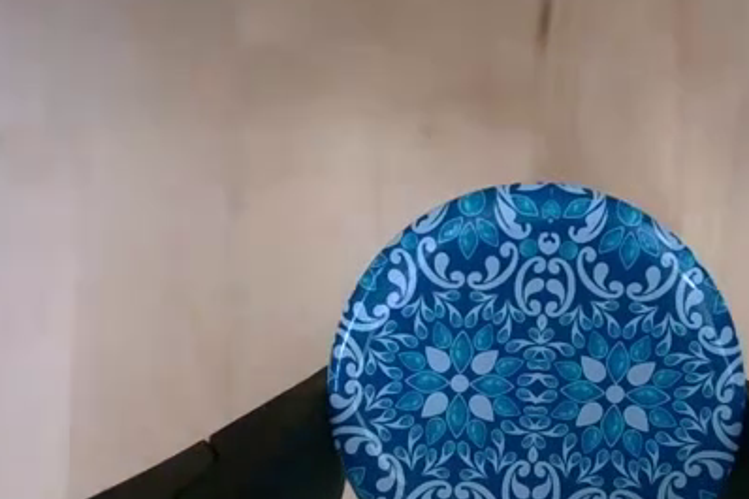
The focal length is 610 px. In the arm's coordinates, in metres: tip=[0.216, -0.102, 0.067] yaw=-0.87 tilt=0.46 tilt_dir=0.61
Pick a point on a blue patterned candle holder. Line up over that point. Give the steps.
Blue patterned candle holder: pixel (539, 370)
Spot straight below the gripper: (522, 395)
Gap right in the image ~ 0.000 m
Gap up in the image ~ 0.005 m
Image right, in the arm's axes = (cos(yaw), sin(yaw)) = (cos(-0.87), sin(-0.87)) = (0.645, -0.764)
Image up, in the arm's axes = (-sin(yaw), cos(yaw)) = (0.764, 0.645)
Move = gap right * image right + gap up * image up = 0.000 * (0.645, -0.764) + 0.005 * (0.764, 0.645) = (0.004, 0.003) m
Goal = tip + move = (0.216, -0.102) + (0.004, 0.003) = (0.220, -0.099) m
Length of the move = sqrt(0.004**2 + 0.003**2) = 0.005 m
Already lined up (within 0.02 m)? 0.005 < 0.02, so yes
